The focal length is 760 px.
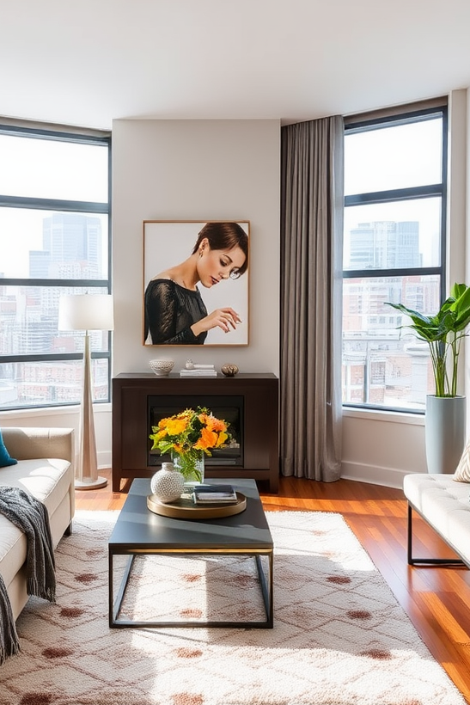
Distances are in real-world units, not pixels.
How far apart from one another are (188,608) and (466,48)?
11.2 ft

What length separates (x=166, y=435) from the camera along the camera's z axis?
3.50 m

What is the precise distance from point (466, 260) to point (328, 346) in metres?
1.22

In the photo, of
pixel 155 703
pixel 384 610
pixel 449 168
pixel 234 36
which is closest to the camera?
pixel 155 703

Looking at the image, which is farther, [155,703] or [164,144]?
[164,144]

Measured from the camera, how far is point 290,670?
9.12ft

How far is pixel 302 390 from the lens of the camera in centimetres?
605

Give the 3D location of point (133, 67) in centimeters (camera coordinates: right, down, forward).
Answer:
(-62, -172, 467)

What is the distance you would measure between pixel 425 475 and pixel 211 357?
230 centimetres

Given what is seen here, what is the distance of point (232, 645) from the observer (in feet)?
9.81

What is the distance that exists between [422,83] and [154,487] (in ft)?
10.9

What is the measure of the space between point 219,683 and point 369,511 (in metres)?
2.58

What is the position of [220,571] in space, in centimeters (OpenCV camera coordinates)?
(-8, 111, 385)

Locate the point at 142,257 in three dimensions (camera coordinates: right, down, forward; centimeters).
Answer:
(-72, -73, 591)

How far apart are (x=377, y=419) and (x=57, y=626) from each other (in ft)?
11.1

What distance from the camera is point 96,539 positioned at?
4.37 metres

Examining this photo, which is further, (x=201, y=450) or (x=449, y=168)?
(x=449, y=168)

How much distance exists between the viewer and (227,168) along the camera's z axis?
19.6ft

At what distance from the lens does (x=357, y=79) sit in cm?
502

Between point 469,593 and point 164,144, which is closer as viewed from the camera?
point 469,593

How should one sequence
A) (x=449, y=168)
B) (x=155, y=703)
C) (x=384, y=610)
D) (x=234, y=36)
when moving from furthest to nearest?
(x=449, y=168), (x=234, y=36), (x=384, y=610), (x=155, y=703)

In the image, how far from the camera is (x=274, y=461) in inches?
219

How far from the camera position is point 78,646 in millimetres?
2944
